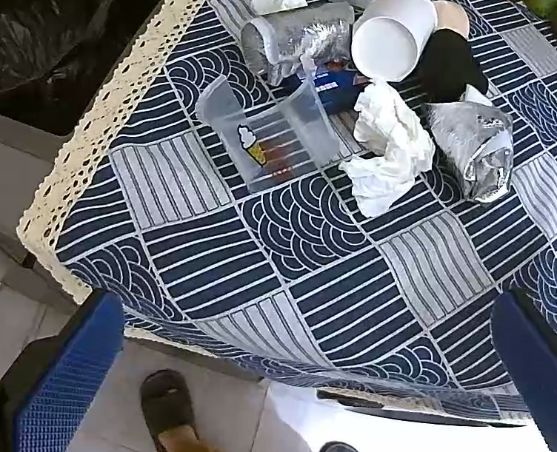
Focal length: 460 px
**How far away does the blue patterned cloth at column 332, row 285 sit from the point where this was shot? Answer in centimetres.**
31.2cm

